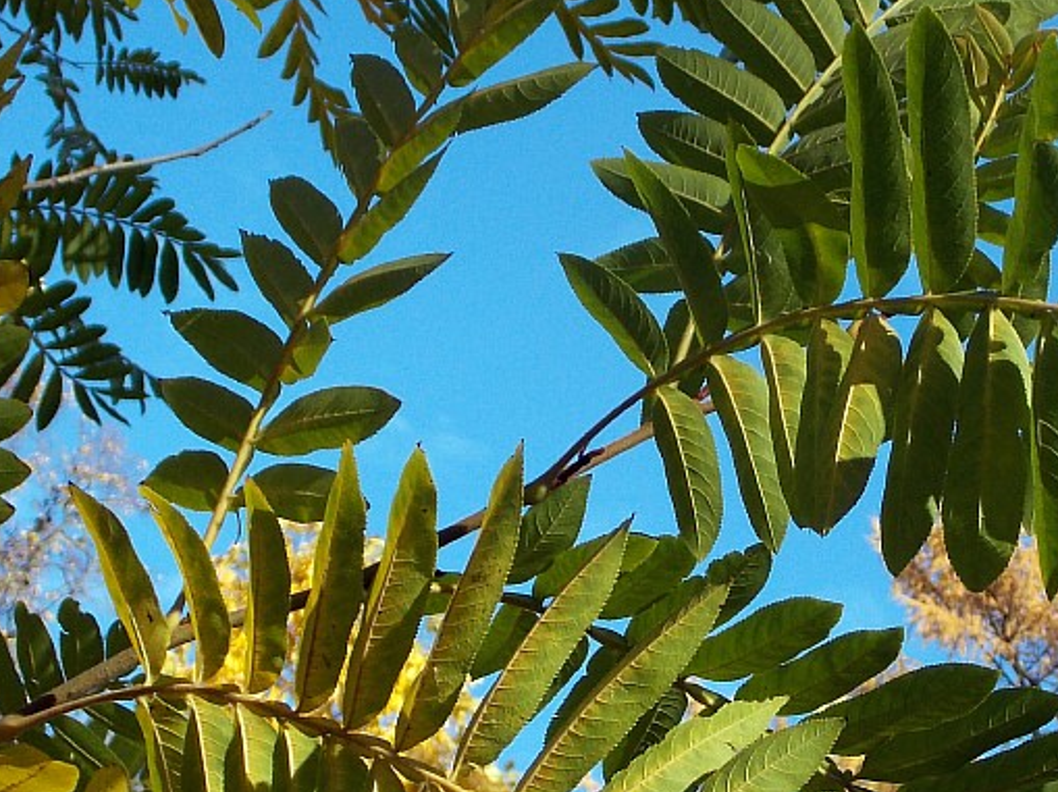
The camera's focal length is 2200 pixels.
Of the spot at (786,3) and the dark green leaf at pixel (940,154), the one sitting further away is the spot at (786,3).
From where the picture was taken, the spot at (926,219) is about 41.9 centimetres away.
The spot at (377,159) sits 46.4 centimetres from the camera.
